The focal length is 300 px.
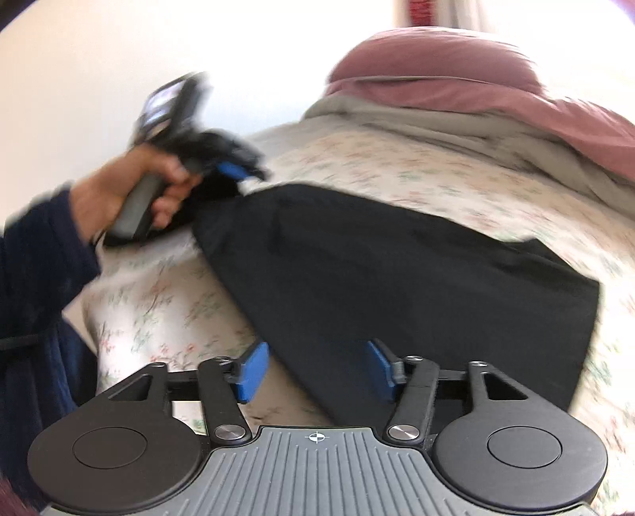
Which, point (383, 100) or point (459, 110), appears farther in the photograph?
point (383, 100)

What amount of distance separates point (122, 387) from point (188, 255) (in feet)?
1.144

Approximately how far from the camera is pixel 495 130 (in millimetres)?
516

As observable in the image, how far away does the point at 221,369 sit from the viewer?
0.090 metres

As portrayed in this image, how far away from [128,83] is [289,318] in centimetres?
131.1

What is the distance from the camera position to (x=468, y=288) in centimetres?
27.5

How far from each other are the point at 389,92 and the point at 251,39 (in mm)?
918

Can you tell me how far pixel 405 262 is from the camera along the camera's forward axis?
1.040 feet

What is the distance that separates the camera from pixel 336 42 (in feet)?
4.480

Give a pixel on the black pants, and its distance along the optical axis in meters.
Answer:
(397, 278), 0.302 meters

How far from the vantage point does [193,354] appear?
264 mm

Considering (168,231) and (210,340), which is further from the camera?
(168,231)

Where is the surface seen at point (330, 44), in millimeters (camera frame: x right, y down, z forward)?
(72, -1357, 1350)

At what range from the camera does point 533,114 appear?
423 mm

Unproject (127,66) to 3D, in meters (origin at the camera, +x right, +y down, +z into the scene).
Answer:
(-0.810, -0.887, 0.824)

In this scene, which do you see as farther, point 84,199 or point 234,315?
point 234,315

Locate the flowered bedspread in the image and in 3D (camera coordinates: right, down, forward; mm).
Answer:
(159, 310), at (-186, 41, 312)

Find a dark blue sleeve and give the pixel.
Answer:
(36, 278)

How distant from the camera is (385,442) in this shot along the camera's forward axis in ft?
0.180

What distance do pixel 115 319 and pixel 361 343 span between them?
275 mm
